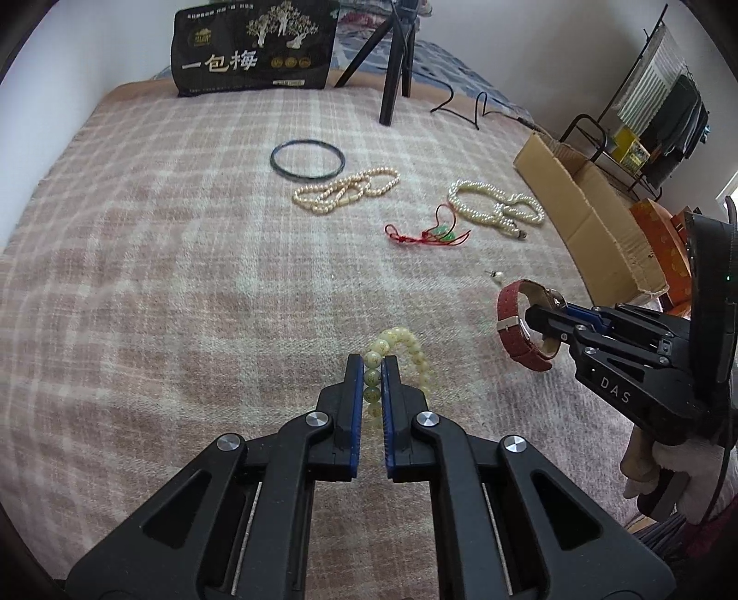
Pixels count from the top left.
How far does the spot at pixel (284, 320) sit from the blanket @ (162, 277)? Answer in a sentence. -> As the crow flies, the blanket @ (162, 277) to the spot at pixel (284, 320) is 92 mm.
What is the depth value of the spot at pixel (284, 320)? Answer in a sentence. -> Looking through the camera, the spot at pixel (284, 320) is about 163 mm away.
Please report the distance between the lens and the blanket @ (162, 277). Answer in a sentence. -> In this image, the depth of the blanket @ (162, 277) is roughly 152 mm.
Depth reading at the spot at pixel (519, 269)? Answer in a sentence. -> Looking through the camera, the spot at pixel (519, 269) is about 234 mm away.
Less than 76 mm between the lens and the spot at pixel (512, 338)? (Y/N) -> N
